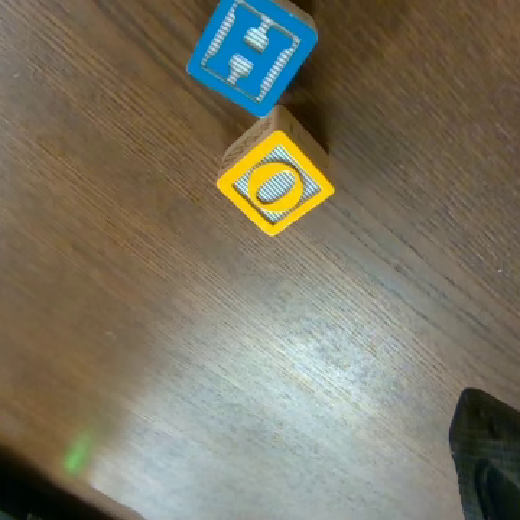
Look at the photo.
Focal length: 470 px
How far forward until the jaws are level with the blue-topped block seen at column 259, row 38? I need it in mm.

81 millimetres

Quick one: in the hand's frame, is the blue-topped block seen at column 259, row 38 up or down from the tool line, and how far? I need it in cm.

Up by 7.1 centimetres

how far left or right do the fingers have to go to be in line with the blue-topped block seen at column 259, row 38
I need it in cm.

Right by 2.1 centimetres

